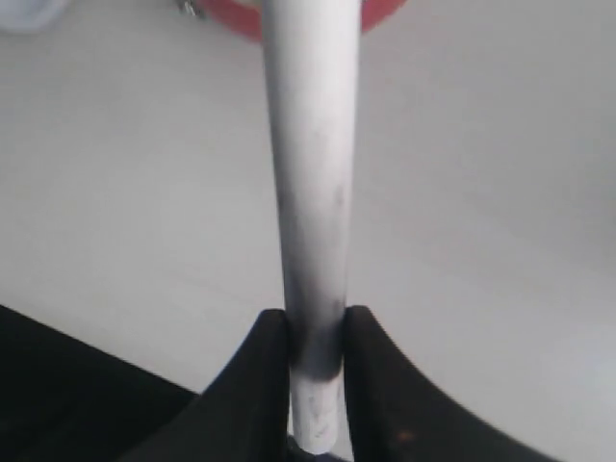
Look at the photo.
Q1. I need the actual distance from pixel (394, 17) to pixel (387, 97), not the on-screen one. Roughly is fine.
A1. 0.05 m

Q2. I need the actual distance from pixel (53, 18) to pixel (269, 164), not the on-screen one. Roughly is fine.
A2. 0.16 m

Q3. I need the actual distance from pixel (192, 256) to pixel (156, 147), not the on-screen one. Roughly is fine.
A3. 0.07 m

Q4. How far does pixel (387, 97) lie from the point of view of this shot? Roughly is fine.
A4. 0.29 m

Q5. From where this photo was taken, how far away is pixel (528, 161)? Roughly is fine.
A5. 0.29 m

